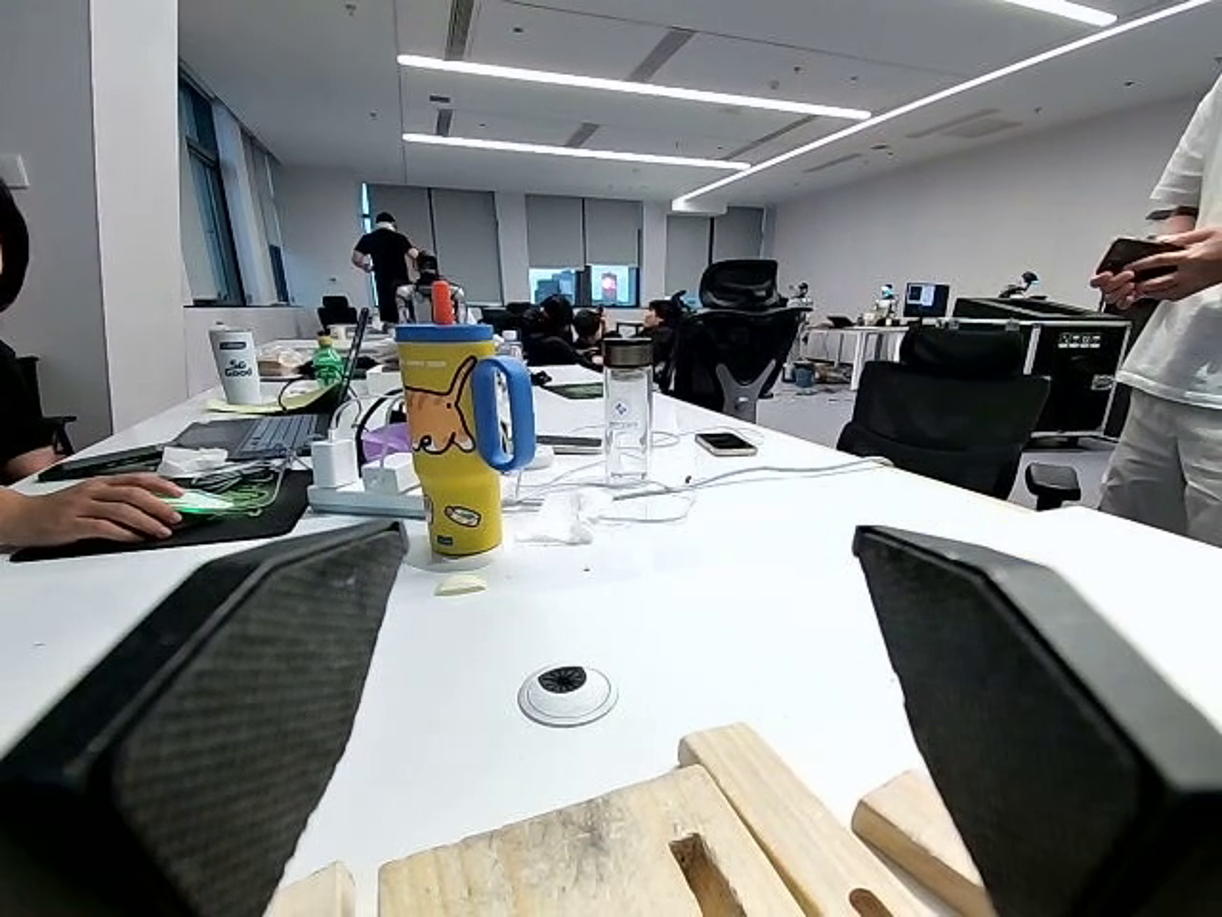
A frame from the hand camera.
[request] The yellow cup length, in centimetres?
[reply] close to 20.7 cm
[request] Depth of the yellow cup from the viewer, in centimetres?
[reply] About 48.8 cm.
